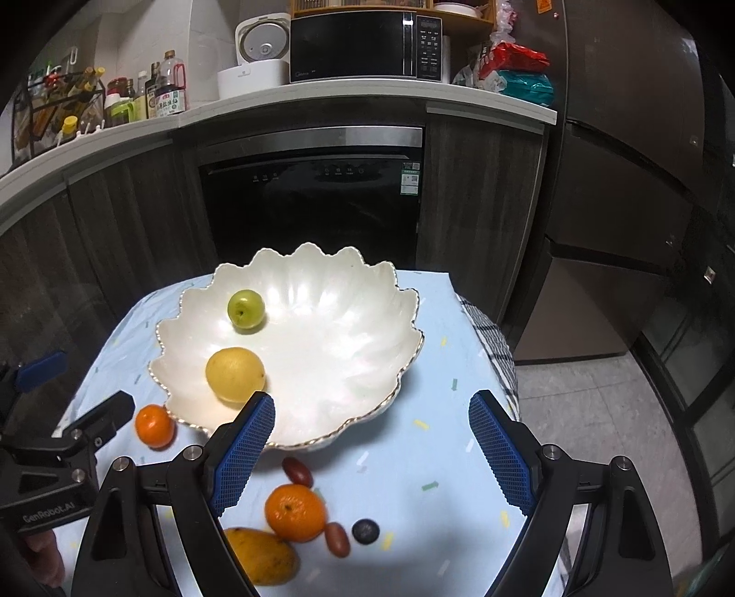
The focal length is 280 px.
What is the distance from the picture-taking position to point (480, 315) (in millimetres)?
372

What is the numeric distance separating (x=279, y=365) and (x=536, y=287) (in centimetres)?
72.4

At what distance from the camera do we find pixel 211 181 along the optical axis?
616 millimetres

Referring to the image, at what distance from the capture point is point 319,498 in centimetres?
17.7

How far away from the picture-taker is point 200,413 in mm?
216

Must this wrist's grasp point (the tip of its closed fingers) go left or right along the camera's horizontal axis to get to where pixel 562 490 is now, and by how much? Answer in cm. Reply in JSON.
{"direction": "right", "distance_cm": 5.0}

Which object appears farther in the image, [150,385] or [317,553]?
[150,385]

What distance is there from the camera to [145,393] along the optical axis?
253 millimetres

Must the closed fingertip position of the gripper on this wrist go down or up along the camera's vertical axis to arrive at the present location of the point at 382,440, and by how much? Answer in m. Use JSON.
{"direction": "down", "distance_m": 0.076}

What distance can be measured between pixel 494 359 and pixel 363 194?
53.0 cm

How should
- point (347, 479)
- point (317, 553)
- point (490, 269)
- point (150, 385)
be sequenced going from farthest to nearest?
point (490, 269) > point (150, 385) > point (347, 479) > point (317, 553)

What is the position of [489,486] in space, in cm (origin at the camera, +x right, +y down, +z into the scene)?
(10.0, 14.4, 19.2)

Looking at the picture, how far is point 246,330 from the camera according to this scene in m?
0.34

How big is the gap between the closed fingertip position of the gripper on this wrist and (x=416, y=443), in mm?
135

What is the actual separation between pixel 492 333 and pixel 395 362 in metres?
0.16

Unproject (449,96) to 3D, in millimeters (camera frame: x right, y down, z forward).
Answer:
(174, -486, 471)

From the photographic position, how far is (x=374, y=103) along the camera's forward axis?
514 mm

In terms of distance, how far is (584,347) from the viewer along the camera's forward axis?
0.85m

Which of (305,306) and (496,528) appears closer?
(496,528)

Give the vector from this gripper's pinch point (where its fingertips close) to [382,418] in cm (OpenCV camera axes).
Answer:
(0.9, 6.1, 12.6)

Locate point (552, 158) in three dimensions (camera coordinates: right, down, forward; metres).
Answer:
(0.468, -0.406, 0.536)

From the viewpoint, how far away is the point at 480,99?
0.47 m

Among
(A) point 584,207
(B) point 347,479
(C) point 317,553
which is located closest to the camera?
(C) point 317,553

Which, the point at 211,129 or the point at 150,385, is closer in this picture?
the point at 150,385

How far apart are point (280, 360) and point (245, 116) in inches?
24.02

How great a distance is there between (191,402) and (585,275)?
925 mm

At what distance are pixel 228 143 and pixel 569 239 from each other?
93.1 centimetres
